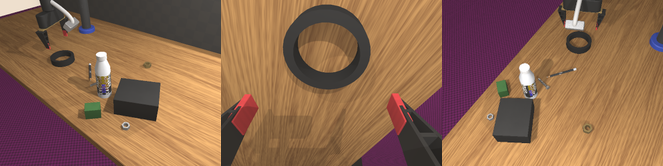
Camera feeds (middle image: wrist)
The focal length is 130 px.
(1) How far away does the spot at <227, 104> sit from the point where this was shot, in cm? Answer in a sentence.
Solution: The distance from the camera to the spot at <227, 104> is 24.8 cm.
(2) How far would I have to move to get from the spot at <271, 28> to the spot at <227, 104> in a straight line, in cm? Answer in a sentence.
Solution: The direct distance between the spot at <271, 28> and the spot at <227, 104> works out to 18.6 cm.
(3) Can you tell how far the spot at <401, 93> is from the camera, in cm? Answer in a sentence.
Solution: The camera sees the spot at <401, 93> at a depth of 21.7 cm.
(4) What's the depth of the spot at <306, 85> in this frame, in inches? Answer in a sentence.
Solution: The spot at <306, 85> lies at roughly 8.4 in from the camera.
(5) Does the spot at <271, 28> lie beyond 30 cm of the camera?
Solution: No
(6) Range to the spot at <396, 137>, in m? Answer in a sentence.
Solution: The distance from the camera to the spot at <396, 137> is 2.093 m.
